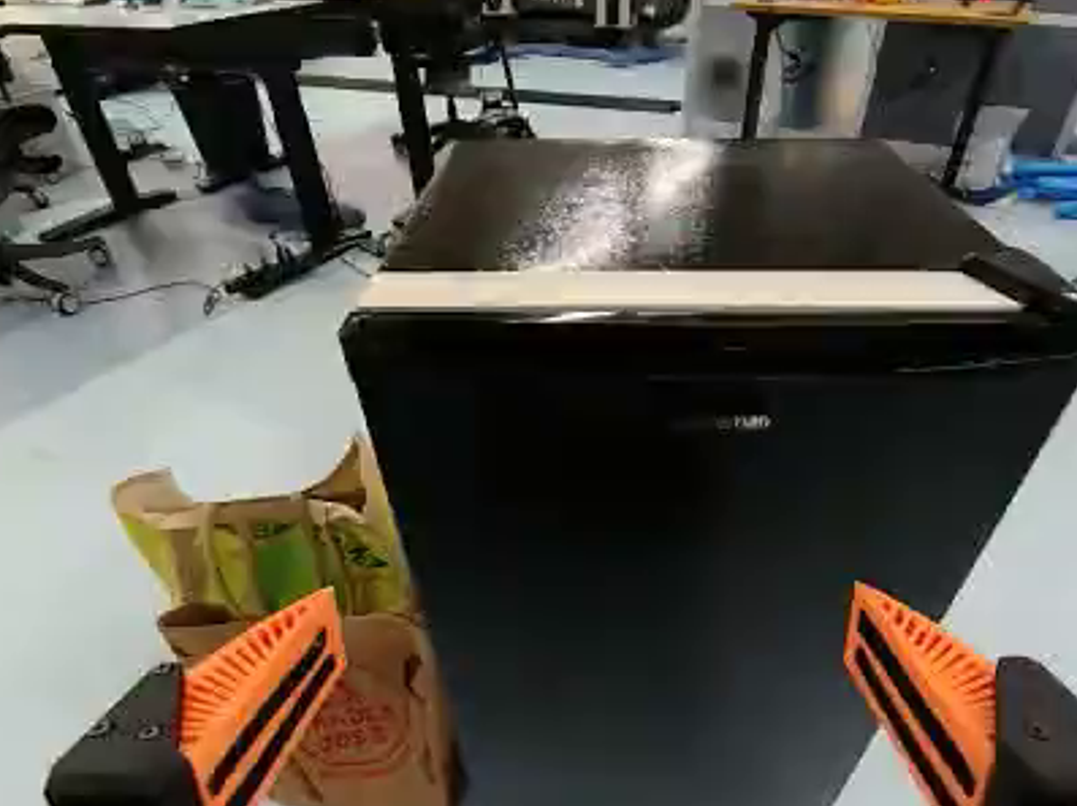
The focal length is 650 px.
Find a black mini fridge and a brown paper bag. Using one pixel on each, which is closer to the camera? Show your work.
Black mini fridge: at (684, 389), depth ~ 39.7 cm
Brown paper bag: at (378, 747), depth ~ 85.5 cm
Comparison: 39.7 < 85.5
Closer: black mini fridge
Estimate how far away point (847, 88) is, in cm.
293.0
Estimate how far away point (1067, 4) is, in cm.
240.8
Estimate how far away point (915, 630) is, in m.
0.152
